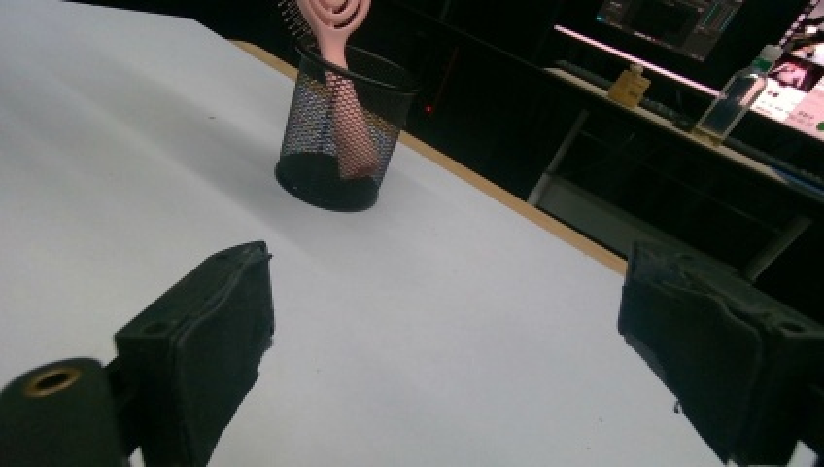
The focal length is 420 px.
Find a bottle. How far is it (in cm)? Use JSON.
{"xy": [743, 90], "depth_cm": 106.7}
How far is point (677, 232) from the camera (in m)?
1.56
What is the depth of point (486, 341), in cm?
25.3
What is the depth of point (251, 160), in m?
0.33
